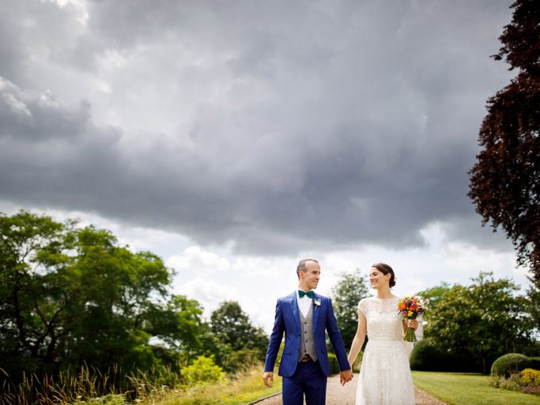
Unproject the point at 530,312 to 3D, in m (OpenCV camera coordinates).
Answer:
(11.90, 5.05, 21.26)

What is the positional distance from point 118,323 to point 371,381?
89.0ft

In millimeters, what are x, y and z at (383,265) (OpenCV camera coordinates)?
(1448, 799, 5941)

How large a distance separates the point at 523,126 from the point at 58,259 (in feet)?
88.3

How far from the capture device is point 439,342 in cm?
3077

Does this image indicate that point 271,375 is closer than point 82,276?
Yes

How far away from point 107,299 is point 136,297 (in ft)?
19.3

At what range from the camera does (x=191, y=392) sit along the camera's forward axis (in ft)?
40.7

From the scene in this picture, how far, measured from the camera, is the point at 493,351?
28022 mm

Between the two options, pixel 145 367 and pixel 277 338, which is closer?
pixel 277 338

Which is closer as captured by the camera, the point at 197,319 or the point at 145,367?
the point at 145,367

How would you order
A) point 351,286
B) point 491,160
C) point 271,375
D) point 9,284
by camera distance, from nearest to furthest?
1. point 271,375
2. point 491,160
3. point 9,284
4. point 351,286

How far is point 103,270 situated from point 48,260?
132 inches

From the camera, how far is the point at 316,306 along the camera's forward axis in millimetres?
5108

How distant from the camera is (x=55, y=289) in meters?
29.8

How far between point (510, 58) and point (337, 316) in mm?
37756

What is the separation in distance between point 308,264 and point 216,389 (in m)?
10.1

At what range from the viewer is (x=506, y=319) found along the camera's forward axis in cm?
2751

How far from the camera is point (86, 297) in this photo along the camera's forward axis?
30.5 metres

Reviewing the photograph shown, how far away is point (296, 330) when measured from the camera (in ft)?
16.5

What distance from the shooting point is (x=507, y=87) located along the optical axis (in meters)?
15.7

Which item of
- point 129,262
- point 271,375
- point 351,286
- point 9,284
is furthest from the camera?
point 351,286

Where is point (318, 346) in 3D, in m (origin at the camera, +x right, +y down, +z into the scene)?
(0.51, 1.52, 4.95)
